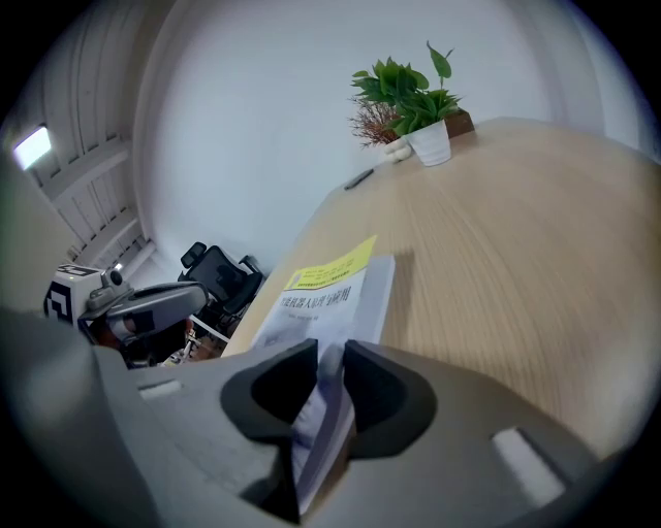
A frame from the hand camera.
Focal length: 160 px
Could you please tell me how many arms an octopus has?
An octopus has eight arms.
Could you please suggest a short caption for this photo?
Gripper holding a book by a table
Which one is less deep in the scene, the book at x=325, y=295 or point x=234, y=143? Answer in a sentence.
The book at x=325, y=295 is nearer.
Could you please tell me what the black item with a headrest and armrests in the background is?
An office chair
From this vantage point, how far off is point x=321, y=126? Tell me briefly.
Around 632 mm.
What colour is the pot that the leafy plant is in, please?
The plant's pot is white.
